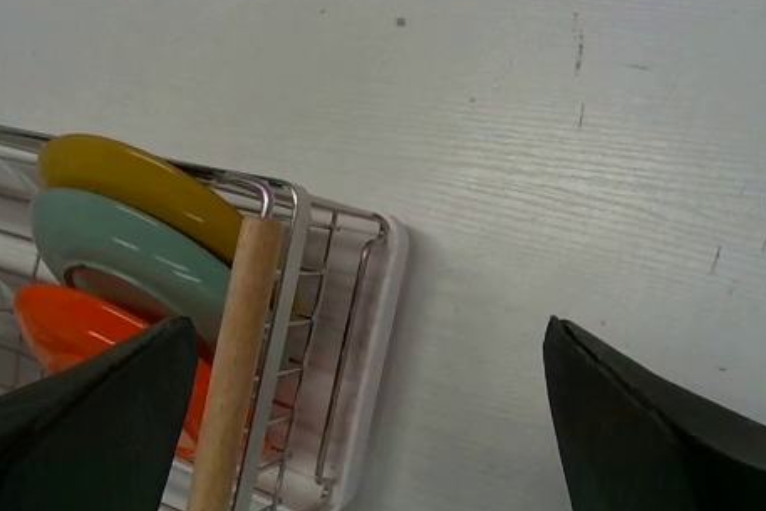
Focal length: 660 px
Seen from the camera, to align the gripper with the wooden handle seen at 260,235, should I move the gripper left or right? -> left
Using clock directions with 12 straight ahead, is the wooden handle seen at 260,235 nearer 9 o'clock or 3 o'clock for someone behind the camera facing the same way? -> 9 o'clock
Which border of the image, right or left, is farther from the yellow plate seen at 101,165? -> right
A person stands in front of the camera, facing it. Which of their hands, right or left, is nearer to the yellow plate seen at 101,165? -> right
